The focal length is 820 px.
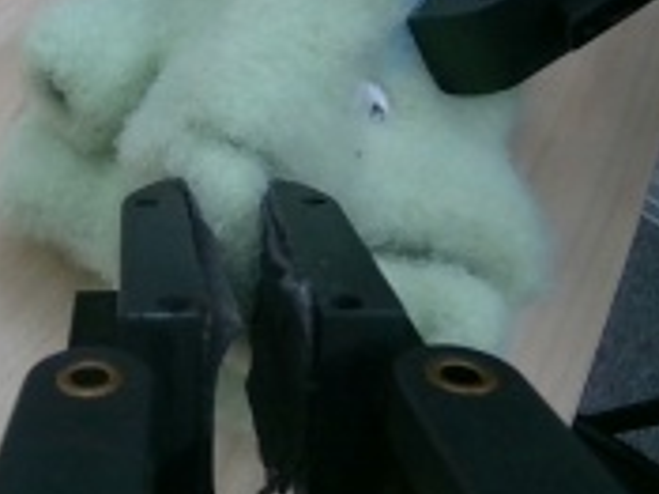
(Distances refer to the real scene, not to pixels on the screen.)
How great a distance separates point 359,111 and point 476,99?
3.0 centimetres

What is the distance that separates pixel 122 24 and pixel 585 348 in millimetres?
117

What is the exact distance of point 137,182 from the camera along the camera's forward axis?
0.102 m

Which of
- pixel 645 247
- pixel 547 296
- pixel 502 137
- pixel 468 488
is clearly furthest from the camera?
pixel 645 247

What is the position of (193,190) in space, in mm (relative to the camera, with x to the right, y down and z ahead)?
(-16, -7, 95)

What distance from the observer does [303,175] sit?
10.2cm

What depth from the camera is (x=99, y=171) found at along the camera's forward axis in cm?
11.9

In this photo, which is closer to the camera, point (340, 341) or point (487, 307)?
point (340, 341)

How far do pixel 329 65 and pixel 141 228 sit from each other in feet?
0.156

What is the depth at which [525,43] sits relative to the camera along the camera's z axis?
0.137 m

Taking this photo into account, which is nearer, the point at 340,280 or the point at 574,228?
the point at 340,280

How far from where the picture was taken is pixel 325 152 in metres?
0.104

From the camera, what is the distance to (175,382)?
71mm

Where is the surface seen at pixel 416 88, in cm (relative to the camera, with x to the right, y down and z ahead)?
(1.3, -2.6, 13.6)

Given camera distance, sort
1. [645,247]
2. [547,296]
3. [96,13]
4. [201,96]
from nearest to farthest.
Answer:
[201,96] → [96,13] → [547,296] → [645,247]

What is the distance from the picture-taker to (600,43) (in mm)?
242

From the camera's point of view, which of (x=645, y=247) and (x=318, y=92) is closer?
(x=318, y=92)

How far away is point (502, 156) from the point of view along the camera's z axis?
14.1cm

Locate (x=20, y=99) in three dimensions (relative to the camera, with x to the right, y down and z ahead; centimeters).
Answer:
(-6.2, -2.9, 15.4)

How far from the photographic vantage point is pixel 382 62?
12.9 cm

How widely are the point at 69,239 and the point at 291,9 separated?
50mm

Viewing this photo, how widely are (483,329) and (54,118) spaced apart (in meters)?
0.072
